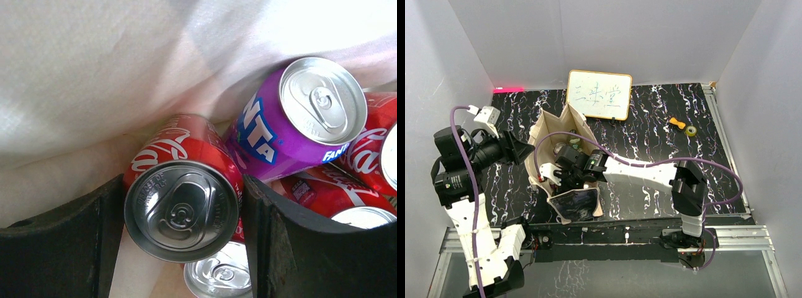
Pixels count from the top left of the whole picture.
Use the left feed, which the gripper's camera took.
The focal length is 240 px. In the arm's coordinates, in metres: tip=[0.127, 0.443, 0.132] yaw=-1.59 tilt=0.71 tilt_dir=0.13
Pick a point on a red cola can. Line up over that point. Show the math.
Red cola can: at (181, 205)
Going straight down, the gripper lands at: (185, 178)
Gap right in the image ≈ 0.004 m
Gap up in the image ≈ 0.000 m
Image right, in the arm's axes = (cos(yaw), sin(yaw)) = (cos(-1.59), sin(-1.59)) = (-0.019, -1.000)
Image up, in the arm's axes = (-sin(yaw), cos(yaw)) = (1.000, -0.019)
Move = gap right × image right + gap up × image up = 0.004 × (-0.019, -1.000) + 0.000 × (1.000, -0.019) = (0.000, -0.004) m
New position = tip + move = (0.127, 0.443) + (0.000, -0.004) = (0.127, 0.439) m
Distance to move = √(0.000² + (-0.004)²) = 0.004 m
Lined up before moving (within 0.02 m)? 0.004 < 0.02, so yes
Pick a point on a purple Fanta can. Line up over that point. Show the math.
Purple Fanta can: at (292, 124)
Going straight down, the gripper lands at: (185, 178)
Gap right in the image ≈ 0.058 m
Gap up in the image ≈ 0.035 m
Image right, in the arm's axes = (cos(yaw), sin(yaw)) = (cos(-1.59), sin(-1.59)) = (-0.019, -1.000)
Image up, in the arm's axes = (-sin(yaw), cos(yaw)) = (1.000, -0.019)
Move = gap right × image right + gap up × image up = 0.058 × (-0.019, -1.000) + 0.035 × (1.000, -0.019) = (0.034, -0.059) m
New position = tip + move = (0.127, 0.443) + (0.034, -0.059) = (0.161, 0.384) m
Distance to move = √(0.034² + (-0.059)²) = 0.068 m
Lined up before moving (within 0.02 m)? 0.068 ≥ 0.02, so no
